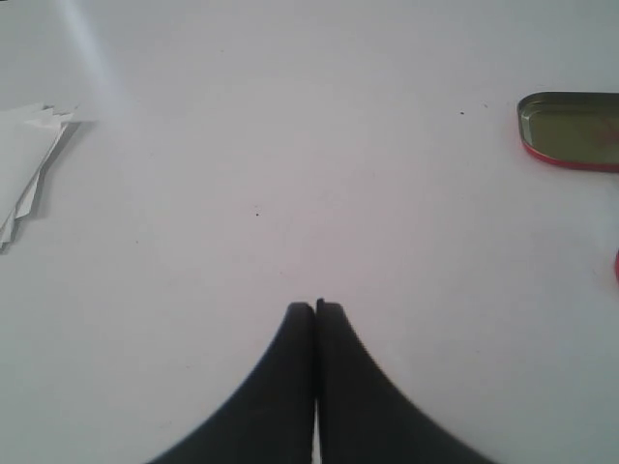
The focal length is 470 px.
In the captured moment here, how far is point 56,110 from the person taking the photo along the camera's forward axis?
17.38 inches

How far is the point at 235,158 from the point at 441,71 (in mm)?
208

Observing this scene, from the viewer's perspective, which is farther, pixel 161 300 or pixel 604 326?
pixel 161 300

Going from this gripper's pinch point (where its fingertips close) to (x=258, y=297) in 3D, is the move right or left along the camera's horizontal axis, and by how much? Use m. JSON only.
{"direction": "left", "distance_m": 0.029}

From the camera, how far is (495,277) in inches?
10.42

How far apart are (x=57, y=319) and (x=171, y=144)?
164 millimetres

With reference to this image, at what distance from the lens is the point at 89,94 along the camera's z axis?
0.459 meters

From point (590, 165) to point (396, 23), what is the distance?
0.279 m

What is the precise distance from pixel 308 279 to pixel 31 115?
1.066ft

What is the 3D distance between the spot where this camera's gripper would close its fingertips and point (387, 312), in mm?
143

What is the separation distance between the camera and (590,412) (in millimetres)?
210

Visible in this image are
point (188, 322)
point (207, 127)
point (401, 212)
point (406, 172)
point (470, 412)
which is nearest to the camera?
point (470, 412)

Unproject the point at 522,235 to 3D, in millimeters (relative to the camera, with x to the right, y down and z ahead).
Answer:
(128, 15, 285)

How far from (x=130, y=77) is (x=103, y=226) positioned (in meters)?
0.211

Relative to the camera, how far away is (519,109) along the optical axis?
1.195ft

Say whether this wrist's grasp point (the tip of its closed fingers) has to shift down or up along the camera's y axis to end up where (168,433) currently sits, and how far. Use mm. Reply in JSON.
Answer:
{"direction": "down", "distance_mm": 71}

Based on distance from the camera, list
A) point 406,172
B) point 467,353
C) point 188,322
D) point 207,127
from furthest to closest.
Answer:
point 207,127
point 406,172
point 188,322
point 467,353

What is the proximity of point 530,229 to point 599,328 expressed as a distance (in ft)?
0.227

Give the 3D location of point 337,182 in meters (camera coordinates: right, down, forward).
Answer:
(0.021, -0.020, 0.334)

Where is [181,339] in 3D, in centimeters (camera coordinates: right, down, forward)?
(-6.7, 6.9, 25.5)

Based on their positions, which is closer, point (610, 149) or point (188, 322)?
point (188, 322)

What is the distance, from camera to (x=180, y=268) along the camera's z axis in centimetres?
29.1

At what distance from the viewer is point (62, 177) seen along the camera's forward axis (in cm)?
36.8

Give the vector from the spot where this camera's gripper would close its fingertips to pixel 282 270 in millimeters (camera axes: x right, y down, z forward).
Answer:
(-16, 4, 162)

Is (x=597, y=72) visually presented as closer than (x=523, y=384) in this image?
No

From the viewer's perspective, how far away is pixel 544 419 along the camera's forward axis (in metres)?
0.210

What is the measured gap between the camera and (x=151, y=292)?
0.918 ft
